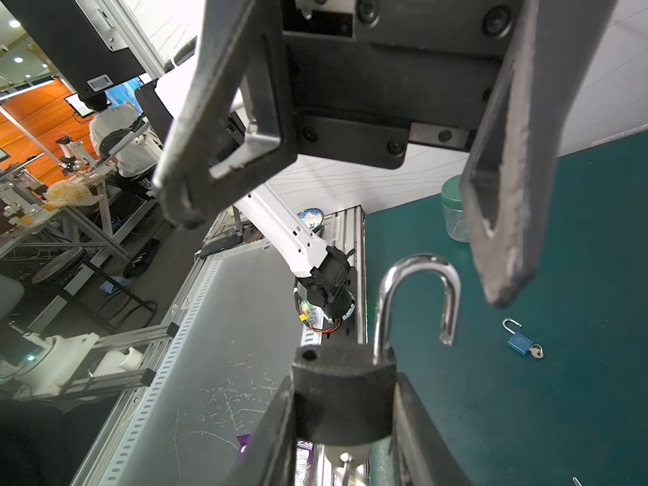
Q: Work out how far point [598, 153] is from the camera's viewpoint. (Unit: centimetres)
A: about 56 centimetres
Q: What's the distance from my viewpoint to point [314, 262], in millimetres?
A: about 451 millimetres
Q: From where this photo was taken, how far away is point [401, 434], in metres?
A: about 0.07 metres
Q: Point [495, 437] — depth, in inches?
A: about 13 inches
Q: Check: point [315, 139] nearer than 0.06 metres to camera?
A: no
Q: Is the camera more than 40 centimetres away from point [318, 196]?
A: yes
